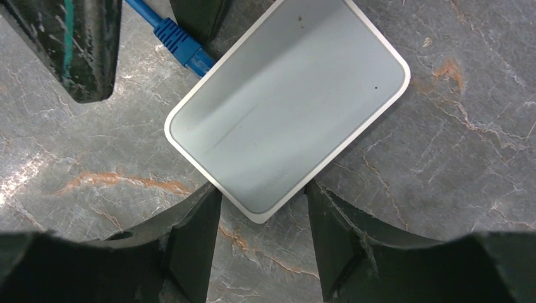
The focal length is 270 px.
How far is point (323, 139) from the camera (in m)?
0.129
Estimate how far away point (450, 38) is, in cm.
14.1
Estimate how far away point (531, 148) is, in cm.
14.9
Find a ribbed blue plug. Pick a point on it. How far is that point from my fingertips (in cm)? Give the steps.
Where the fingertips would meet: pixel (263, 183), depth ≈ 15.0 cm
Ribbed blue plug: pixel (183, 47), depth ≈ 13.4 cm
Ahead = object depth - fingertip depth = 13.4 - 15.0 = -1.6 cm
Right of the fingertips ≈ -3.9 cm
Down from the fingertips ≈ -6.9 cm
Straight-line distance = √(ahead² + right² + down²) = √((-1.6)² + (-3.9)² + (-6.9)²) = 8.1 cm
